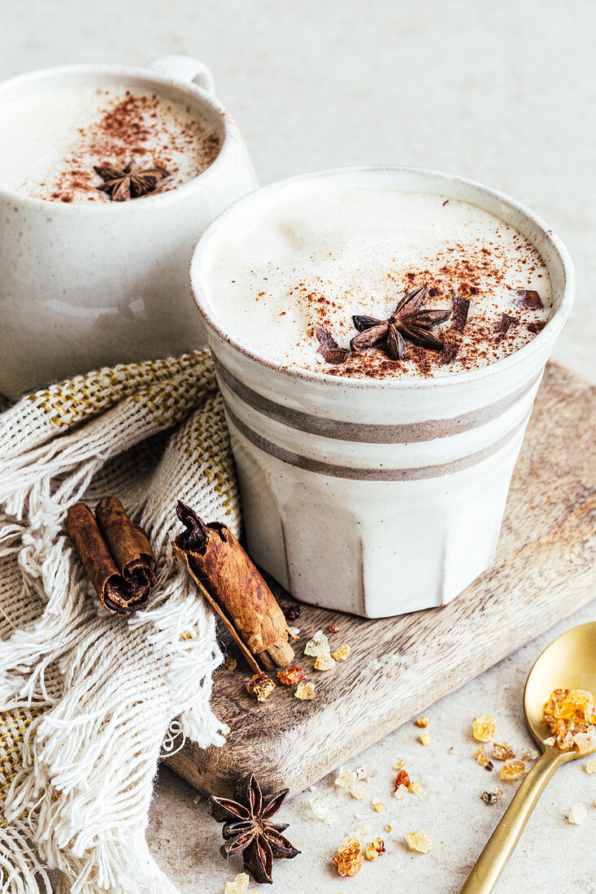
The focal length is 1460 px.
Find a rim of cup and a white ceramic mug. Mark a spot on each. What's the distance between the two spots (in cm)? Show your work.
Rim of cup: pixel (385, 382), depth ≈ 31.0 cm
White ceramic mug: pixel (376, 439), depth ≈ 32.2 cm
Gap across the image ≈ 1.2 cm
Depth gap = 32.2 − 31.0 = 1.2 cm
Distance = √(gap across the image² + depth gap²) = √(1.2² + 1.2²) = 1.7 cm
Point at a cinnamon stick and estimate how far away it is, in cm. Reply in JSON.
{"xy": [233, 589], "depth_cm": 34.5}
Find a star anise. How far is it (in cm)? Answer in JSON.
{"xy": [252, 828], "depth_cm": 33.2}
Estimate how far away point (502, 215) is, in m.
0.368
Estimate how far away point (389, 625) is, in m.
0.369
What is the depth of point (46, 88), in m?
0.413
